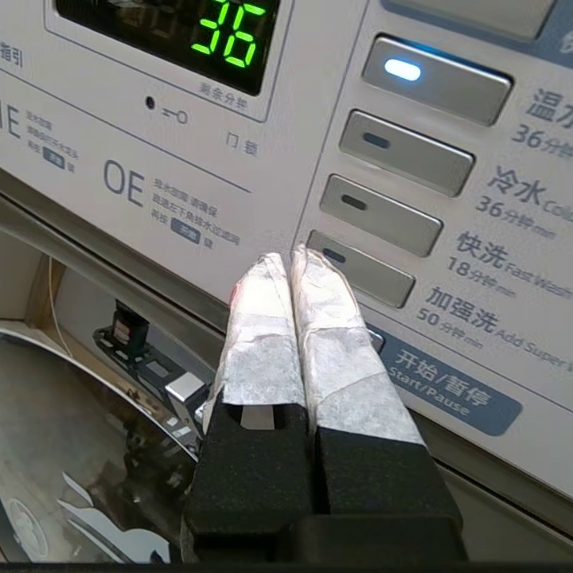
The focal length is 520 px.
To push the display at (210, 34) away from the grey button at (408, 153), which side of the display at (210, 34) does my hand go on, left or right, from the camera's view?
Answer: right
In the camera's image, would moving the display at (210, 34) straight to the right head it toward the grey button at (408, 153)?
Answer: yes
